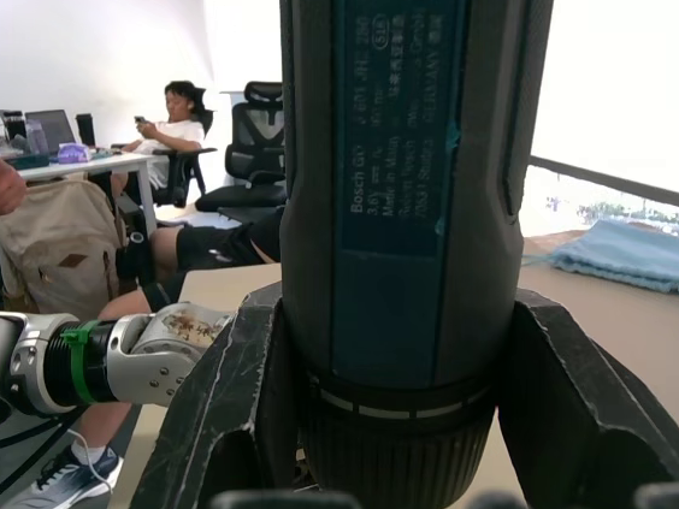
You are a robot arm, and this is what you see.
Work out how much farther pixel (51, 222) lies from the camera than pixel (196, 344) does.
34.3 inches
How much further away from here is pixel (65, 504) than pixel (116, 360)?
34.2 inches
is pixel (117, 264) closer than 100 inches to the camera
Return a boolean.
true
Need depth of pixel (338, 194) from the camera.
2.5 inches
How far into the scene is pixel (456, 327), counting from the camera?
2.6 inches
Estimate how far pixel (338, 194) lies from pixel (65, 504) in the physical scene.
56.0 inches
